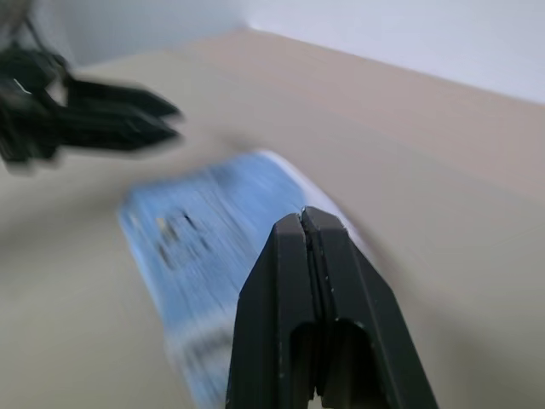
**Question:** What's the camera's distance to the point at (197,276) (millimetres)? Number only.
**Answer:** 181

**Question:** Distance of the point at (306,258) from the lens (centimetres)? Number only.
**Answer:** 6.9

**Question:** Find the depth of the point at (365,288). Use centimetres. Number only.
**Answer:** 6.4

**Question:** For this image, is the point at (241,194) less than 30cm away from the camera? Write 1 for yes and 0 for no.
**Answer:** 1

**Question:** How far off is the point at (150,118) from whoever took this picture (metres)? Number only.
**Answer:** 0.204

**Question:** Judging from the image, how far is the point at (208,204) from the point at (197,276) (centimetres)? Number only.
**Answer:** 6.0

